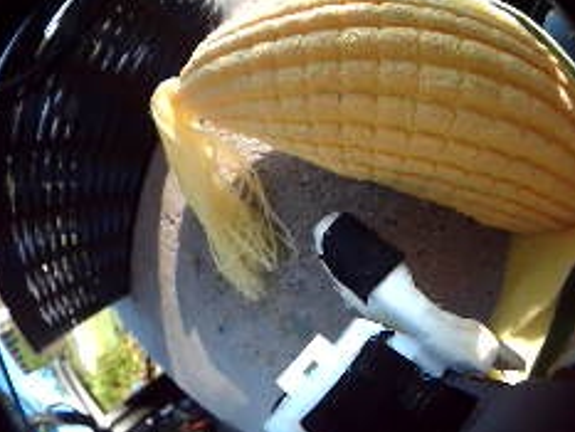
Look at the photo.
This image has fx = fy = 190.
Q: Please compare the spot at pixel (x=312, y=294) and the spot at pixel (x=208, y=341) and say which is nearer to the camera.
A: The spot at pixel (x=312, y=294).
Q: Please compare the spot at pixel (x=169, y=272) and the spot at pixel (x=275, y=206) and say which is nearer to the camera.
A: The spot at pixel (x=275, y=206).
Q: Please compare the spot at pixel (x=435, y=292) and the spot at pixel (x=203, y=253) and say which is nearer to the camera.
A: The spot at pixel (x=435, y=292).
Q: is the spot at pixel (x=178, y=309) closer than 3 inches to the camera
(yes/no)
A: No.
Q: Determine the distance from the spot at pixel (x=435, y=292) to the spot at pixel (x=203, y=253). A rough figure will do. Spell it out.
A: Five inches.
